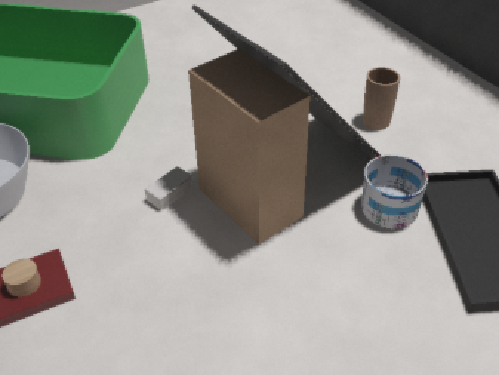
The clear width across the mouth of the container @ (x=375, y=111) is 0.033 m.
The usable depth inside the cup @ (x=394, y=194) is 0.039 m.
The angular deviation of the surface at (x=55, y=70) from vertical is 90°.
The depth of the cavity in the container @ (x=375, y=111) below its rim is 0.060 m.
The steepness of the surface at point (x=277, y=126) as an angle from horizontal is 90°.
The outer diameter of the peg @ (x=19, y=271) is 0.027 m.
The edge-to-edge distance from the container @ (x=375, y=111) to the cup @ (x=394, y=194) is 0.092 m.
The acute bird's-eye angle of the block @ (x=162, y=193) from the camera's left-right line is 49°.
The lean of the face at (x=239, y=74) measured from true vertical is 90°.
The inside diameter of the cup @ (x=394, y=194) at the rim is 0.056 m.
